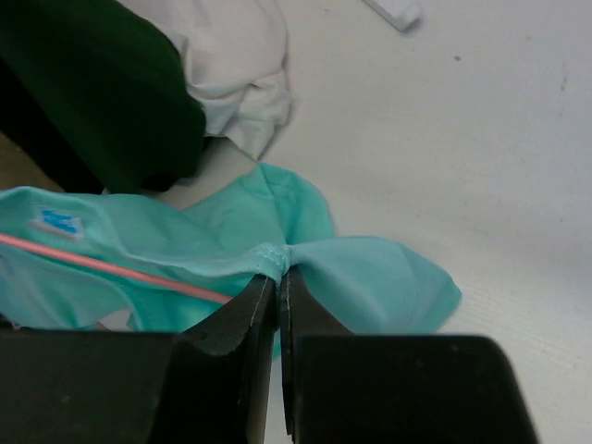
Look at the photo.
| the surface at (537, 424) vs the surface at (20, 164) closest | the surface at (537, 424) |
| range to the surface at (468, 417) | 3 centimeters |
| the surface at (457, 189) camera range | 37 centimeters |
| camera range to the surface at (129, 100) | 35 centimeters |
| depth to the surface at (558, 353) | 30 centimeters |
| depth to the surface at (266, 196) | 43 centimeters |
